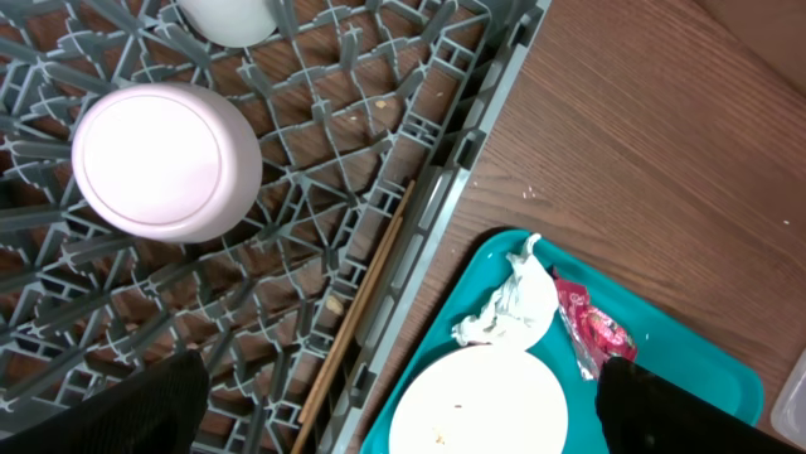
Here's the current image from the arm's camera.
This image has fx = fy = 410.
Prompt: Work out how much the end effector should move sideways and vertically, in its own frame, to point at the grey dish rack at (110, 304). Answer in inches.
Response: 9.7 inches left / 5.3 inches down.

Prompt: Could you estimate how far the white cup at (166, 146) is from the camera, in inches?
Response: 10.2 inches.

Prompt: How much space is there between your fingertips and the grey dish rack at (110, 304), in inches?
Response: 13.7 inches.

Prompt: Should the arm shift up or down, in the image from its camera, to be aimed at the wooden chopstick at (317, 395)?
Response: Down.

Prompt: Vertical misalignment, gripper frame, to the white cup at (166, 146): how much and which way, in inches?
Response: 0.2 inches up.

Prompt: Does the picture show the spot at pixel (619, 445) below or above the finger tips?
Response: Below.

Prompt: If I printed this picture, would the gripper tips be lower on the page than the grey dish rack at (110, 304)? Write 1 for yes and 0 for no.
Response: 1.

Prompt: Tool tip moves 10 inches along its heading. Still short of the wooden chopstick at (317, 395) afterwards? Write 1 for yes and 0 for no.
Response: 0

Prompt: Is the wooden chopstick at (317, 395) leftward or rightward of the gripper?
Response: Left.

